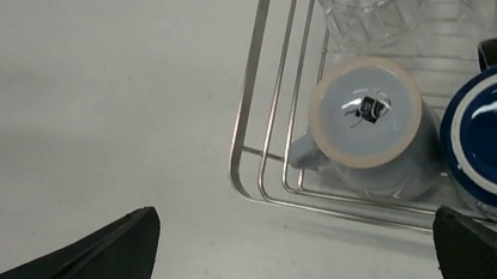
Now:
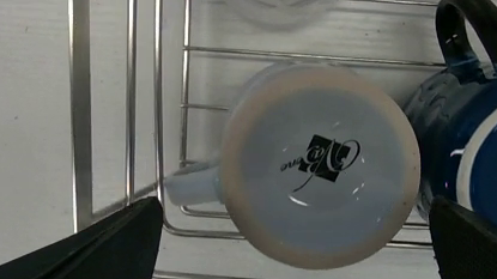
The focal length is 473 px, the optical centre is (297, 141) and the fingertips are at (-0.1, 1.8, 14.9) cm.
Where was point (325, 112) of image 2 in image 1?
[370, 81]
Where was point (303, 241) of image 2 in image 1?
[352, 154]
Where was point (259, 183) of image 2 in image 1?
[332, 120]
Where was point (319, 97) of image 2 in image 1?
[368, 74]
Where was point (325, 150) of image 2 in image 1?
[370, 105]
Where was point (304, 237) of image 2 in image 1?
[353, 152]
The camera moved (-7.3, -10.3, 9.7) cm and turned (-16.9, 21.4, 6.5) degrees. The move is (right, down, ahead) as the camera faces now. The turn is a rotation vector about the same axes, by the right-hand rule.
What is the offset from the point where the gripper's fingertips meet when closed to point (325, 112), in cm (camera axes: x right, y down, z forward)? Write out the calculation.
Match in image 1: (370, 81)
Lens distortion: small
Without the rotation = (370, 81) rotated by (16.9, -21.4, -6.5) degrees = (172, -73)
Disparity in y = -73 - 112 = -185 px
Pixels from centre = -73 - 141 = -214 px
Depth = (focal length · move down - pixels from centre · move ahead) / disparity = (473 · (-10.3) - (-214) · 9.7) / (-185) = (-4871.9 - (-2075.8)) / (-185) = -2796.1 / (-185) = 15.1 cm
Right of the camera = (x - centre x) · depth / focal length = (325 - 297) · 15.1 / 473 = 0.9 cm
Down from the camera = (y - centre y) · depth / focal length = (112 - 141) · 15.1 / 473 = -0.9 cm
Offset = (right, down, depth) - fingertips = (0.9, -0.9, 15.1) - (-0.1, 1.8, 14.9) = (1.0, -2.7, 0.2) cm
Between the fingers? no
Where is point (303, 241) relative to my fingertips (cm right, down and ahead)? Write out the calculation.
Match in image 1: (352, 154)
Lens distortion: small
Without the rotation = (352, 154) rotated by (16.9, -21.4, -6.5) degrees = (163, 12)
Disparity in y = 12 - 241 = -229 px
Pixels from centre = 12 - 141 = -129 px
Depth = (focal length · move down - pixels from centre · move ahead) / disparity = (473 · (-10.3) - (-129) · 9.7) / (-229) = (-4871.9 - (-1251.3)) / (-229) = -3620.6 / (-229) = 15.8 cm
Right of the camera = (x - centre x) · depth / focal length = (303 - 297) · 15.8 / 473 = 0.2 cm
Down from the camera = (y - centre y) · depth / focal length = (241 - 141) · 15.8 / 473 = 3.3 cm
Offset = (right, down, depth) - fingertips = (0.2, 3.3, 15.8) - (-0.1, 1.8, 14.9) = (0.3, 1.5, 0.9) cm
Between the fingers? maybe
